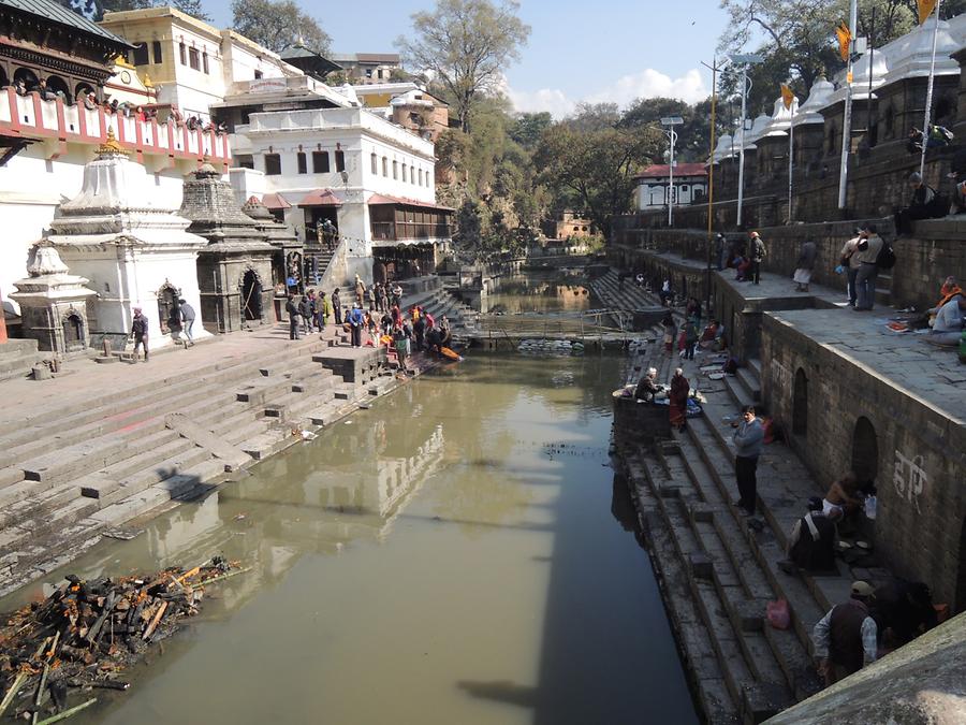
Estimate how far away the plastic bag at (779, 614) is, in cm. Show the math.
Edges: (778, 598), (778, 630)
Real size ≈ 28.3 cm
Apparent size = 630 - 598 = 32 px
Focal length ≈ 720 px
Distance = focal length × real size / apparent size = 720 × 28.3 / 32 = 636.8 cm
